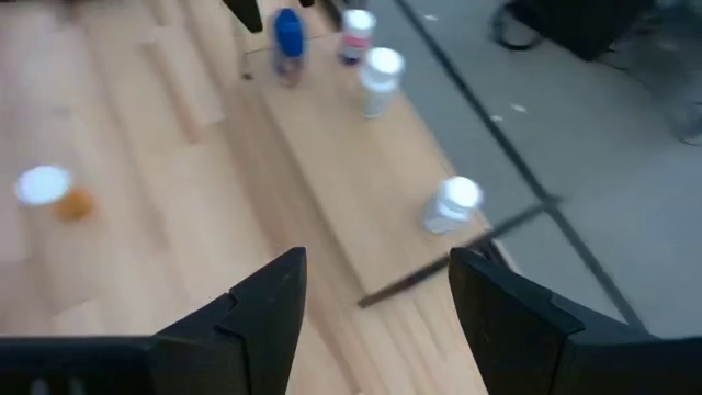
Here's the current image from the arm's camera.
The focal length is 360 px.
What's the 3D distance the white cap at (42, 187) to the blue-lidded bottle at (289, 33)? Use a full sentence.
distance from the white cap at (42, 187) to the blue-lidded bottle at (289, 33) is roughly 33.0 centimeters
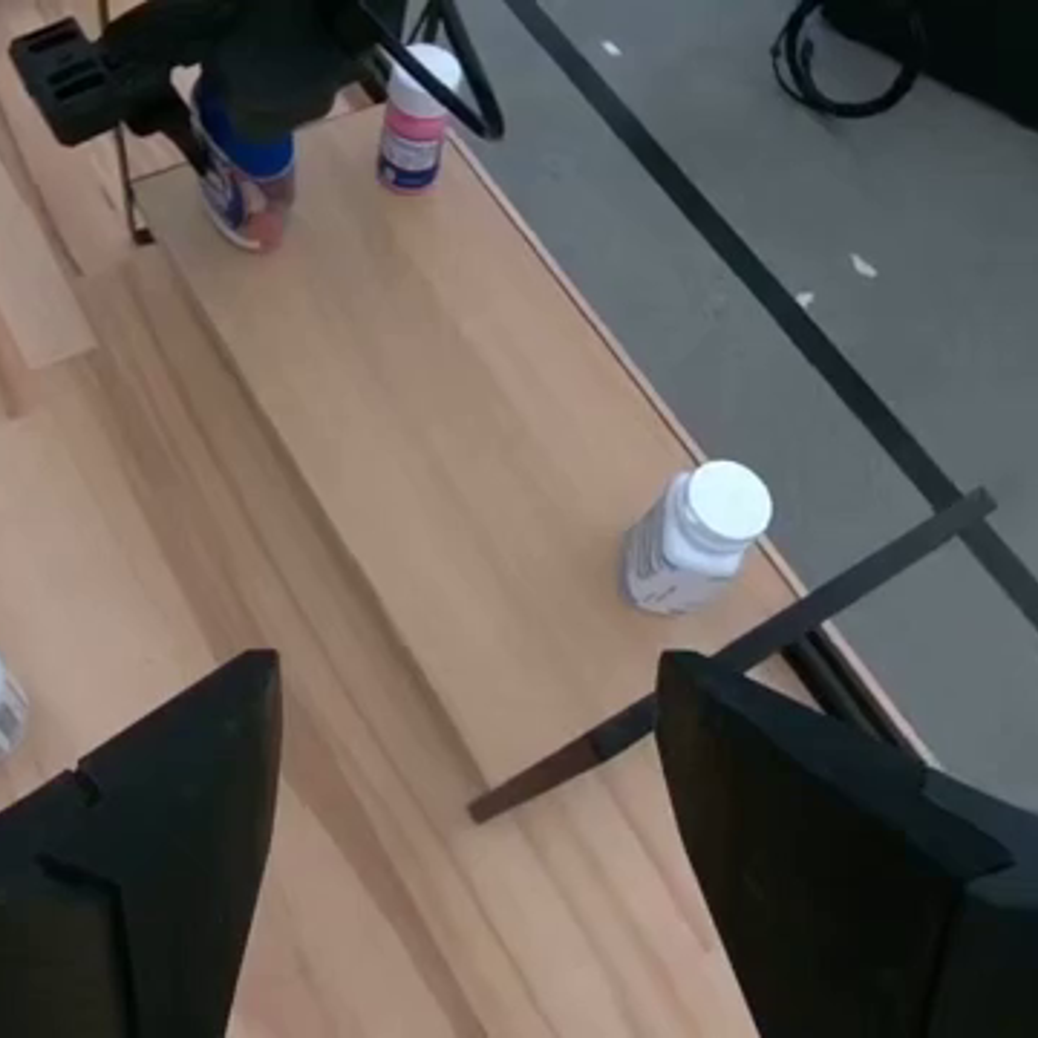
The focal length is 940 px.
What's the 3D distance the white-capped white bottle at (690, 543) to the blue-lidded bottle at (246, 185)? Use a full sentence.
distance from the white-capped white bottle at (690, 543) to the blue-lidded bottle at (246, 185) is roughly 28.5 centimeters
